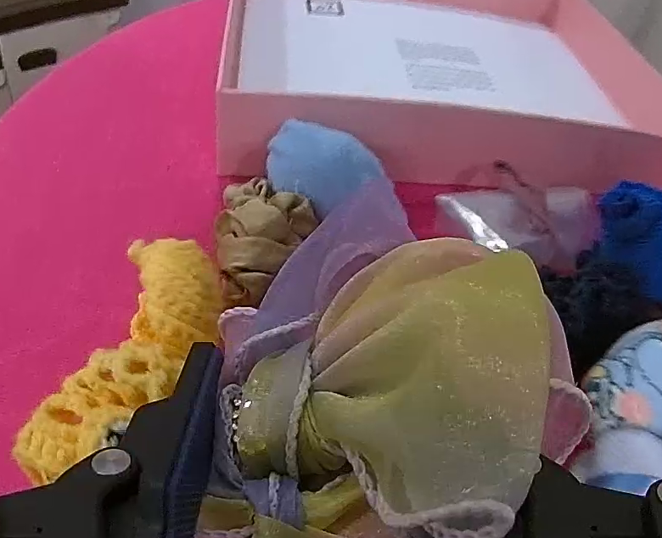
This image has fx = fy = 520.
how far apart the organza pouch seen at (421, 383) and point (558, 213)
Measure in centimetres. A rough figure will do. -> 21 cm
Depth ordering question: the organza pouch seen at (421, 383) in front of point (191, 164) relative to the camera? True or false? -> true
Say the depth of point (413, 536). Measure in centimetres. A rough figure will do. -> 8 cm
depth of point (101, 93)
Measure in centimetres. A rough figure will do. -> 30 cm
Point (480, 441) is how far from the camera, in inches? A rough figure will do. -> 3 in
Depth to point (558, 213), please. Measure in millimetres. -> 259 mm
